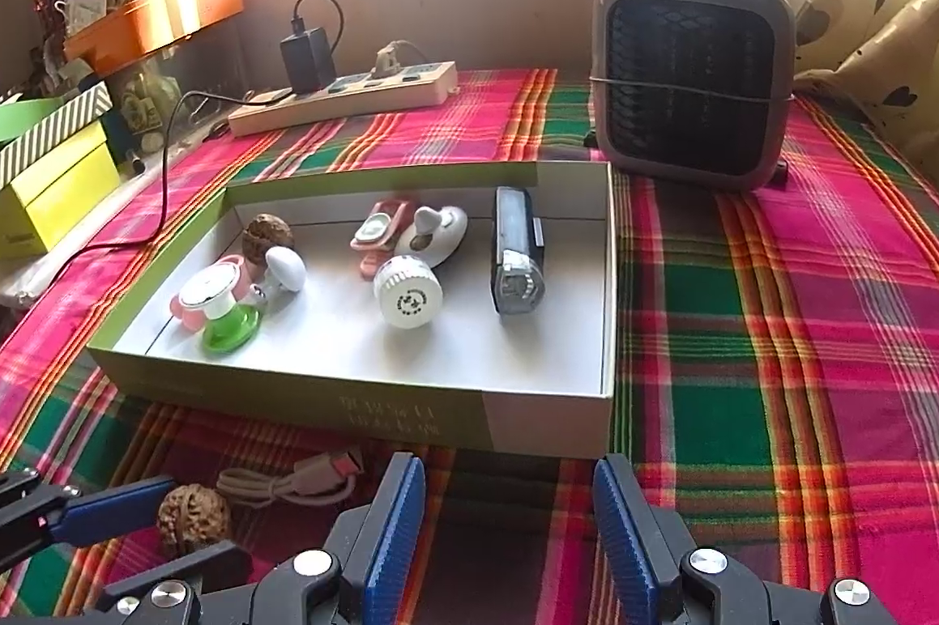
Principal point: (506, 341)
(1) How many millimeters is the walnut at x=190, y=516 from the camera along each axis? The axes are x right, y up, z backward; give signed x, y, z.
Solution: -105, -58, -136
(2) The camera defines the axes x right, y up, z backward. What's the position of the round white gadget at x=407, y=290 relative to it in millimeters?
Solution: -39, 21, -200
